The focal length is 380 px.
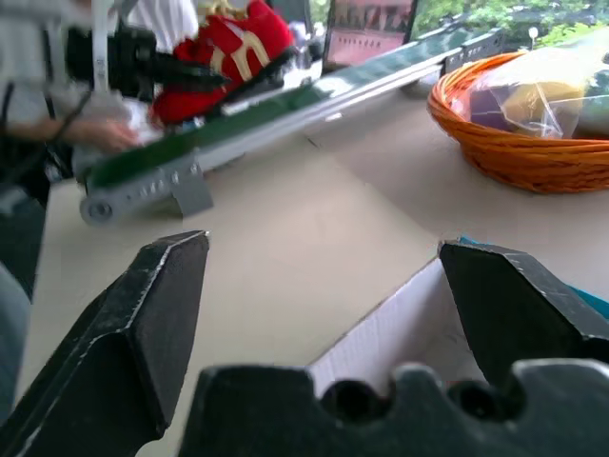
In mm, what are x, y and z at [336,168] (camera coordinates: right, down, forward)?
(43, -73, 473)

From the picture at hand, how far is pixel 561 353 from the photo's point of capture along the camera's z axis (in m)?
0.06

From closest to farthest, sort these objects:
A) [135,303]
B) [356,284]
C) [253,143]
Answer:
[135,303] < [356,284] < [253,143]

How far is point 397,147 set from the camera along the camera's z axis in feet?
1.61

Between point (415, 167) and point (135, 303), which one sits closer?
point (135, 303)

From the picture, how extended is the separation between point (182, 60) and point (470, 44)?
443mm

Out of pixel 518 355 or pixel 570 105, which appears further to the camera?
pixel 570 105

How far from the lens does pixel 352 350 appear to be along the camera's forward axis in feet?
0.64

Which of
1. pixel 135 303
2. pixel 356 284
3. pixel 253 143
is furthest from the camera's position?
pixel 253 143

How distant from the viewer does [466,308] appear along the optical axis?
9.0 cm

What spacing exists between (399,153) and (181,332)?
439 mm

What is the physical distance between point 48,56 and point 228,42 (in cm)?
17.0

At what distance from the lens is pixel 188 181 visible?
0.42m

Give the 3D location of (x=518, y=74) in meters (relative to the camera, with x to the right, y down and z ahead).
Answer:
(0.214, -0.151, 0.370)

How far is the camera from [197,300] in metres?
0.09

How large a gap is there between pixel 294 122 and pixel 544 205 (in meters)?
0.28

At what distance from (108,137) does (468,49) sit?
74.6 centimetres

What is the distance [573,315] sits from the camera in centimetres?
6.1

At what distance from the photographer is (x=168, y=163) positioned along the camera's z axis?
1.320 feet

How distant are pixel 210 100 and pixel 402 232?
10.02 inches

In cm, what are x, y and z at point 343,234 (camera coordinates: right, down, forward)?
(4.1, 0.7, 37.2)

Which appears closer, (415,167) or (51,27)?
(51,27)

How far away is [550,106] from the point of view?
335 mm
